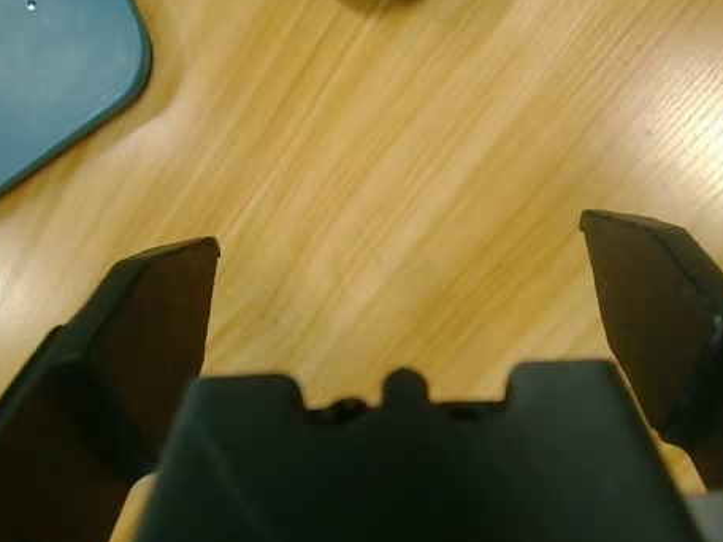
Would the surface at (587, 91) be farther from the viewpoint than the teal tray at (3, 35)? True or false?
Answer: false
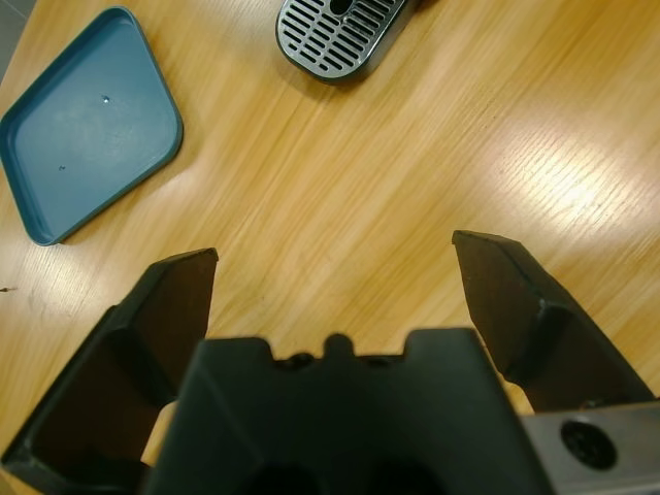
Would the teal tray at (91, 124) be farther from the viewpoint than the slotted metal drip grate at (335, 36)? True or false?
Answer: true
